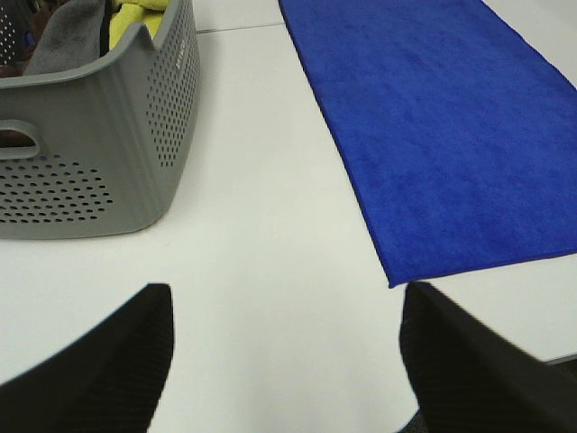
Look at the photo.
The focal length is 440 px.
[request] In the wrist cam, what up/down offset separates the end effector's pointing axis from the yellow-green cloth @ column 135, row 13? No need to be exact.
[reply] Looks like 0.08m up.
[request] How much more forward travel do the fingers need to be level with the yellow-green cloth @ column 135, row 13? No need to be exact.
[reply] Something like 0.40m.
